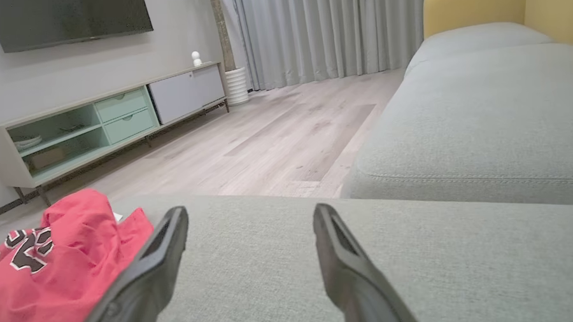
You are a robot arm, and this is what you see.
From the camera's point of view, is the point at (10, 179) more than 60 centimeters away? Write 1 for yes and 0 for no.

1

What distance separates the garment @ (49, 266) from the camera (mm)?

288 millimeters

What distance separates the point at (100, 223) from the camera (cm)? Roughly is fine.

35 centimeters

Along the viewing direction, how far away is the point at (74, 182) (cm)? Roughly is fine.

195 centimeters

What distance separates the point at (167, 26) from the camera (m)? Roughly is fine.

2.85 meters

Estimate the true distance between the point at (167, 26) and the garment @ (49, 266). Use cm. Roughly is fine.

301 centimeters

